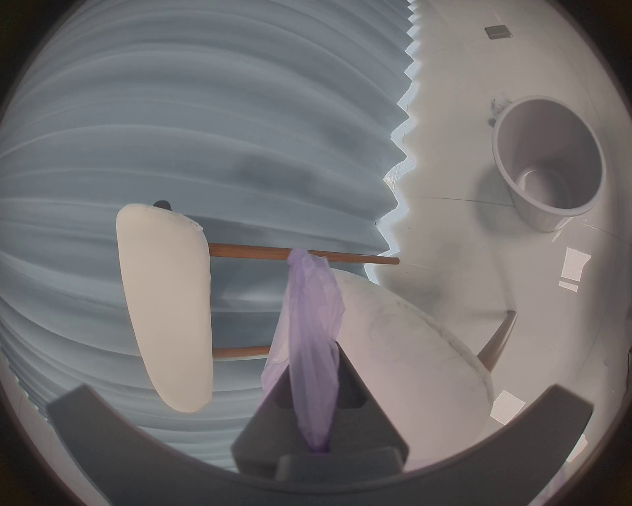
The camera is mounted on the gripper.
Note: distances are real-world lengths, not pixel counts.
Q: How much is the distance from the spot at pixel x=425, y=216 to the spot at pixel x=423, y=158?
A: About 234 millimeters.
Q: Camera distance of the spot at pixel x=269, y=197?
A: About 453 millimeters.
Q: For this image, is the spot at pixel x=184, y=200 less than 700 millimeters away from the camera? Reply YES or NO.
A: YES.
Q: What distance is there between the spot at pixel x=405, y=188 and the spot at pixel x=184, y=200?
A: About 732 millimeters.
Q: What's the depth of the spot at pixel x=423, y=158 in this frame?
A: About 530 millimeters.
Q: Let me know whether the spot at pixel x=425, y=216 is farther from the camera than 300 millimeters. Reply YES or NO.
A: YES.
